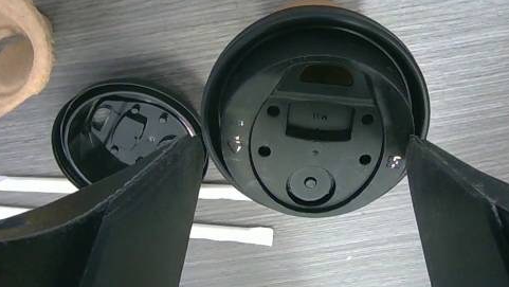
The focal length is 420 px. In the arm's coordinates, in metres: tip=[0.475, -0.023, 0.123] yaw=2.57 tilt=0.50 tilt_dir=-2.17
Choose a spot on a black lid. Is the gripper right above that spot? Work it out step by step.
Black lid: pixel (117, 121)
Going straight down, the gripper lands at: (303, 140)
Gap right in the image ~ -0.114 m
Gap up in the image ~ -0.038 m, after correcting for the viewing angle (in raw pixels, the point is above the landing spot)
Image right, in the arm's axes = (cos(yaw), sin(yaw)) = (cos(2.57), sin(2.57)) = (-0.841, 0.541)
Image up, in the arm's axes = (-sin(yaw), cos(yaw)) = (-0.541, -0.841)
Move = gap right * image right + gap up * image up = -0.114 * (-0.841, 0.541) + (-0.038) * (-0.541, -0.841) = (0.116, -0.030) m
Goal = tip + move = (0.475, -0.023) + (0.116, -0.030) = (0.591, -0.053) m
Length of the move = sqrt(0.116**2 + (-0.030)**2) = 0.120 m
Lined up (within 0.02 m)? 0.120 >= 0.02, so no
